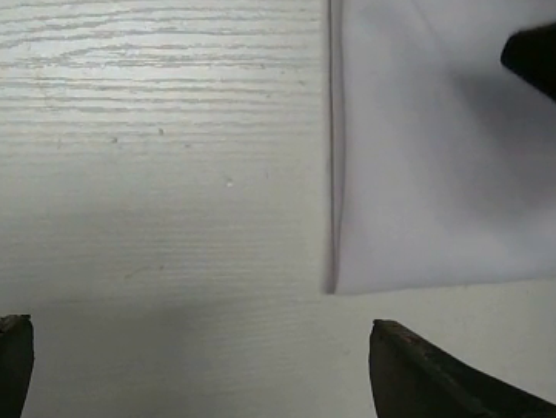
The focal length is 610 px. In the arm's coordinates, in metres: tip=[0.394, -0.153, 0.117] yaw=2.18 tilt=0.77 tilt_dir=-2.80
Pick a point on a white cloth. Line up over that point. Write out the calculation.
White cloth: at (468, 181)
Spot straight below the gripper: (146, 268)
Gap right in the image ≈ 0.147 m
Gap up in the image ≈ 0.035 m
Image right, in the arm's axes = (cos(yaw), sin(yaw)) = (cos(2.18), sin(2.18)) = (-0.572, 0.820)
Image up, in the arm's axes = (-sin(yaw), cos(yaw)) = (-0.820, -0.572)
Move = gap right × image right + gap up × image up = 0.147 × (-0.572, 0.820) + 0.035 × (-0.820, -0.572) = (-0.113, 0.101) m
Target = tip + move = (0.394, -0.153) + (-0.113, 0.101) = (0.281, -0.052) m
Distance to move = √((-0.113)² + 0.101²) = 0.152 m
Lined up already (within 0.02 m)? 0.152 ≥ 0.02, so no
